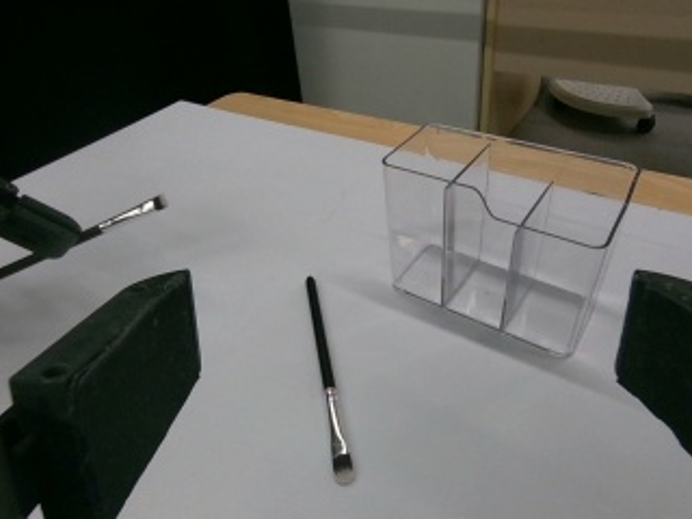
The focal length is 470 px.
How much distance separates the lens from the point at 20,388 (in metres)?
0.058

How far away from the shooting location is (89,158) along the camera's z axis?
1.835ft

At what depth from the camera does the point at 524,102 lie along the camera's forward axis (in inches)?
71.18

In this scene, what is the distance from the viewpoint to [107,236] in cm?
42.9

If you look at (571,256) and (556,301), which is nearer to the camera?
(571,256)

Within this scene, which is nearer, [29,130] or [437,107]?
[29,130]

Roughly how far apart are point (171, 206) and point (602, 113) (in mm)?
1709

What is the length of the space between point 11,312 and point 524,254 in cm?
36.9

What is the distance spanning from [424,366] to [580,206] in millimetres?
131

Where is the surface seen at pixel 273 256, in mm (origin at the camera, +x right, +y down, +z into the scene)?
(-57, -3, 379)

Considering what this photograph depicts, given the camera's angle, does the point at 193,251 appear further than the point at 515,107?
No

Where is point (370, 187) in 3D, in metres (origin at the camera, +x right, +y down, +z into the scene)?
(0.024, -0.068, 0.442)

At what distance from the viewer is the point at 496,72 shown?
1.470 metres

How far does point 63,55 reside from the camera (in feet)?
4.098

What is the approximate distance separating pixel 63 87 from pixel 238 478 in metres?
1.367

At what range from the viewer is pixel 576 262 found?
22.8 cm

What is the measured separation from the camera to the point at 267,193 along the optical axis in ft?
1.491
